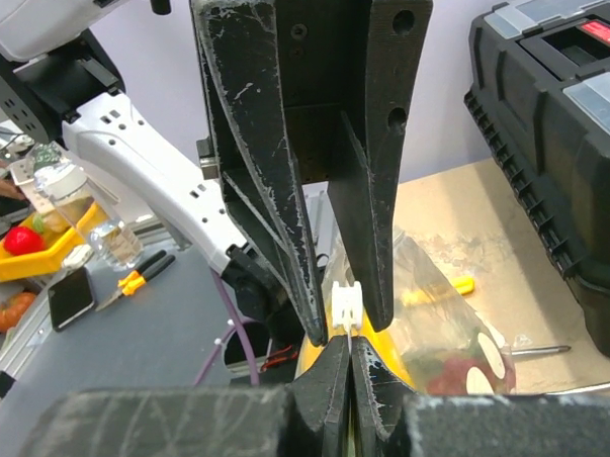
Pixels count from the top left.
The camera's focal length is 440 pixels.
Q: Guess how far pixel [367, 255] is from the lens. Answer in inches.
A: Roughly 6.5 inches.
Q: Which one is farther, camera-wise: pixel [279, 115] or pixel [51, 304]?
A: Pixel [51, 304].
Q: For this image, determine the depth of pixel [145, 351]. Answer in inches.
A: Roughly 24.4 inches.
Q: Estimate the camera's range to pixel [571, 405]. Answer in inches.
A: Roughly 1.2 inches.
Q: By what amount is pixel [250, 208] deeper than pixel [395, 14] (inches)?
A: Roughly 2.1 inches.
Q: Compute the norm of the vector from pixel [51, 304] to pixel [145, 351]. Answer in inches.
A: Roughly 11.9 inches.
